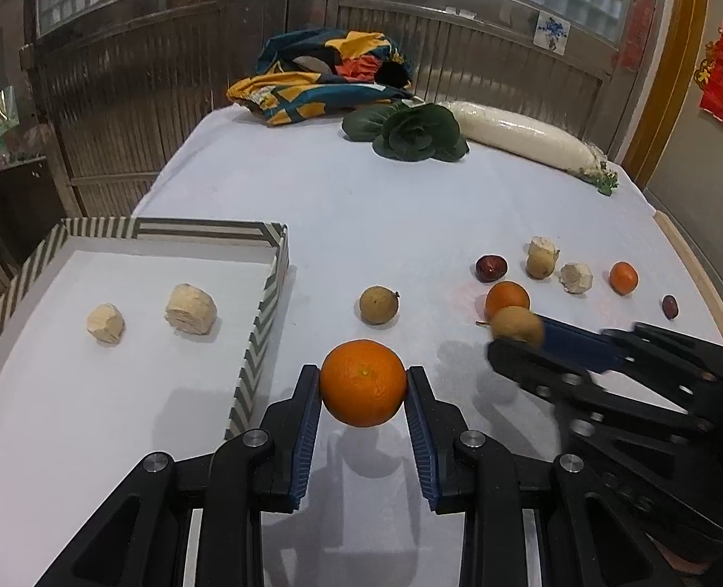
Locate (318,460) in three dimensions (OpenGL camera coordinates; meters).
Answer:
(-0.022, -0.084, -0.153)

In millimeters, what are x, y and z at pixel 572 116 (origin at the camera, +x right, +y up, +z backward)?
(497, 418, -590)

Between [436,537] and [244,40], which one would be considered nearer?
[436,537]

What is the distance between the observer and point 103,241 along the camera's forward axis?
0.224 metres

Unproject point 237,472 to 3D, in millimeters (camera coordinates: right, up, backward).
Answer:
(-28, -41, -64)

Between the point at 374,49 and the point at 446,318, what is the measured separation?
1.652ft

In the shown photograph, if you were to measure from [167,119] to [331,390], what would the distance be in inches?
32.90

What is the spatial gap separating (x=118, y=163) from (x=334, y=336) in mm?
923

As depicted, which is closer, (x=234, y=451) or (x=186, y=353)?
(x=234, y=451)

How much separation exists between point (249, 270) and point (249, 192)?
0.388 ft

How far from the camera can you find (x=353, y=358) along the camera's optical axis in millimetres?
109

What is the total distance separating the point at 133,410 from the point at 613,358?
0.842 feet

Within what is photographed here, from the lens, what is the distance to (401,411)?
176 mm

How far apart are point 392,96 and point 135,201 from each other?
796 mm

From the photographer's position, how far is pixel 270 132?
0.423 metres

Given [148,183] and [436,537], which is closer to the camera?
[436,537]

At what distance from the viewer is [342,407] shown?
4.18 inches

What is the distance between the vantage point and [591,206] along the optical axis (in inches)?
15.73

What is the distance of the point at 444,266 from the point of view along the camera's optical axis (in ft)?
0.864

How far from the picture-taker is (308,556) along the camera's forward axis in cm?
11.8

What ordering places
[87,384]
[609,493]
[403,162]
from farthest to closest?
1. [403,162]
2. [87,384]
3. [609,493]

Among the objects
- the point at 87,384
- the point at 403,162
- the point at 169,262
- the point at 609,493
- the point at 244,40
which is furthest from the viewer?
the point at 244,40

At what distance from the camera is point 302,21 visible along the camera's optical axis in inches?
19.08
